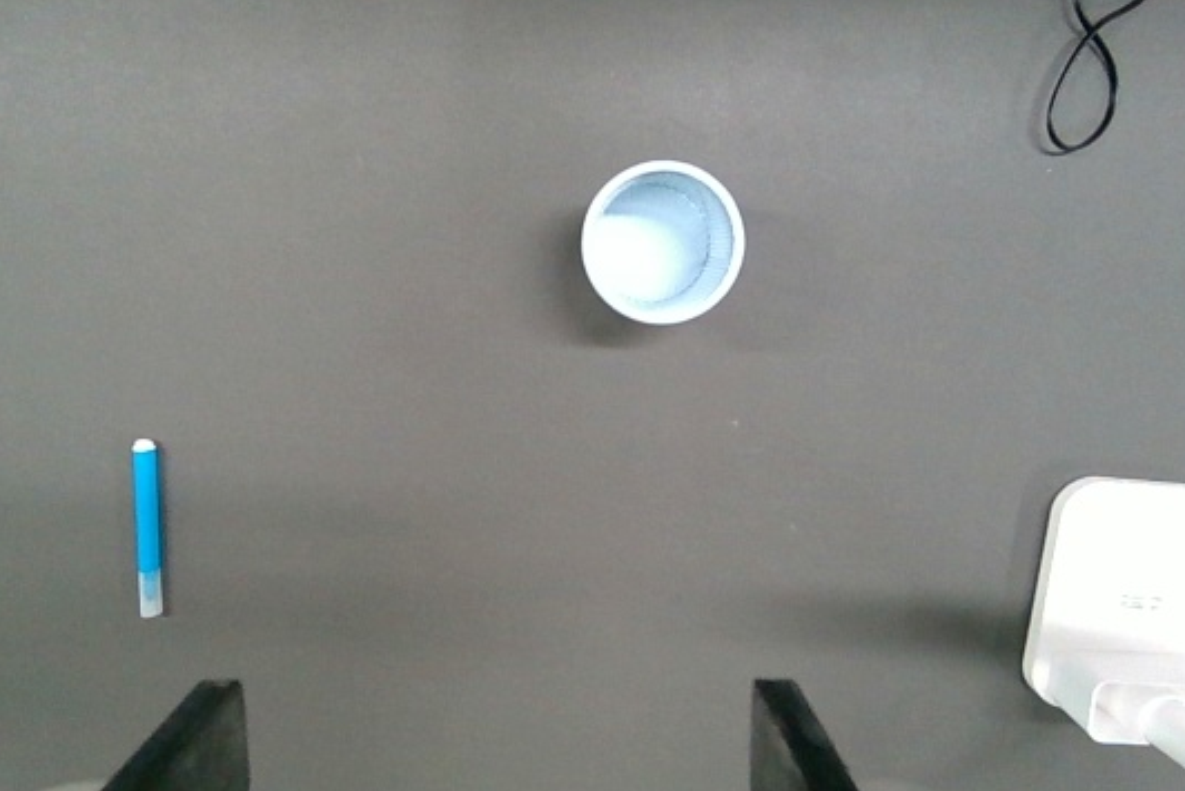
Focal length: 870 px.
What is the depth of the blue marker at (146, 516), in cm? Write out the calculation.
Physical span: about 13.5 cm
Endpoints: (144, 439), (150, 615)
Span in the image = sqrt((150 - 144)^2 + (615 - 439)^2) = 176 px
Depth = focal length * physical span / span in the image = 870 * 13.5 / 176 = 66.7 cm
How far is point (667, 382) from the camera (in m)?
0.596
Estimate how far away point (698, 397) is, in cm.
59.7
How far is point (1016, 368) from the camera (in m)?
0.583
